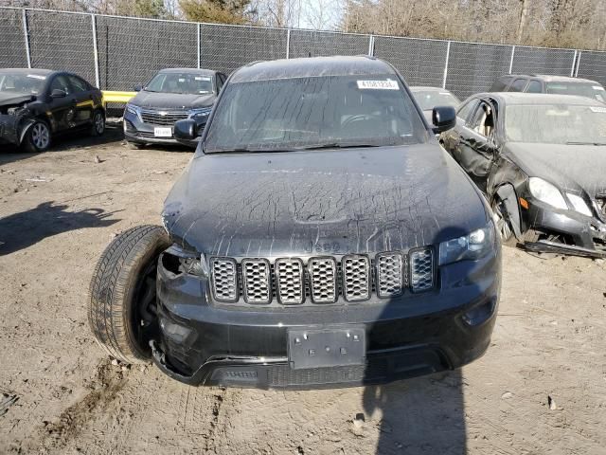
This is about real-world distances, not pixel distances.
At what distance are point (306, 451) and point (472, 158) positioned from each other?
4.42 m

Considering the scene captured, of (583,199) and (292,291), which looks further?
(583,199)

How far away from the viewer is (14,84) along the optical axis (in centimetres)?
991

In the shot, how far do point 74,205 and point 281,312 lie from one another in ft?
16.5

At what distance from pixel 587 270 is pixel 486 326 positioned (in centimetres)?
258

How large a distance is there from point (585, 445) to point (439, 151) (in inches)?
73.6

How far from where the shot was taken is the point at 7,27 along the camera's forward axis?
47.6 feet

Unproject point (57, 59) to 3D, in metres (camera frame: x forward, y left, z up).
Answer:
(15.34, 7.49, 5.12)

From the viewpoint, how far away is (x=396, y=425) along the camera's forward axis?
8.32 feet

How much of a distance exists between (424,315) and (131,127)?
29.5 ft

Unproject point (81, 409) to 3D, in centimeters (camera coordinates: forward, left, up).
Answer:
(271, 119, -98)

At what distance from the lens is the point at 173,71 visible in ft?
36.9

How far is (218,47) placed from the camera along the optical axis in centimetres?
1575

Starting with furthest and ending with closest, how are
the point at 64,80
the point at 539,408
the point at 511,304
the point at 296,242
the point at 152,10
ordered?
the point at 152,10 > the point at 64,80 > the point at 511,304 > the point at 539,408 > the point at 296,242

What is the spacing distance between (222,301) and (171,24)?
15108 mm

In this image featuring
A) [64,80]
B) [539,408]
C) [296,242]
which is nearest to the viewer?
[296,242]

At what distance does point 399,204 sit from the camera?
2502 mm

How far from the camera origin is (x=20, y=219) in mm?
5828

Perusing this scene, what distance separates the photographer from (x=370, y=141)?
3.43 m

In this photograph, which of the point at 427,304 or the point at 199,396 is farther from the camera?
the point at 199,396

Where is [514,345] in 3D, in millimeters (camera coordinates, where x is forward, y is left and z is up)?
(3271, -1376, -767)

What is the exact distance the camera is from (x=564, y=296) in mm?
3990

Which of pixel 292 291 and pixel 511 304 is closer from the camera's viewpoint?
pixel 292 291
